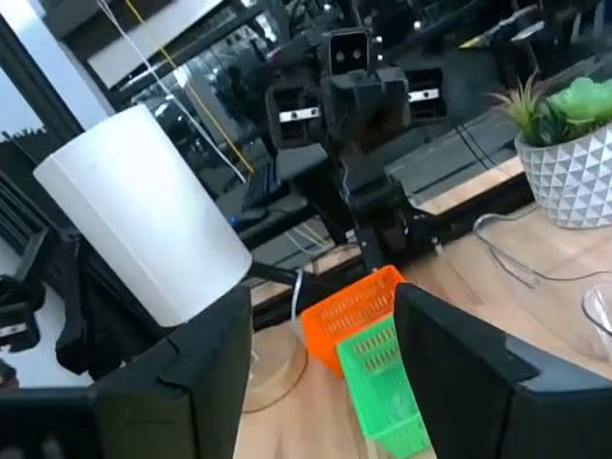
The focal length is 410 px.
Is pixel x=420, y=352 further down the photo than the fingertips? yes
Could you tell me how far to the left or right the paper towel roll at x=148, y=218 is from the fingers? left 17.3 cm
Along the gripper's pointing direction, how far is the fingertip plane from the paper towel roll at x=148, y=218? 35.8 cm
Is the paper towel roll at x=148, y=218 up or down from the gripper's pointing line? down
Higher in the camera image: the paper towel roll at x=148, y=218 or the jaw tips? the paper towel roll at x=148, y=218
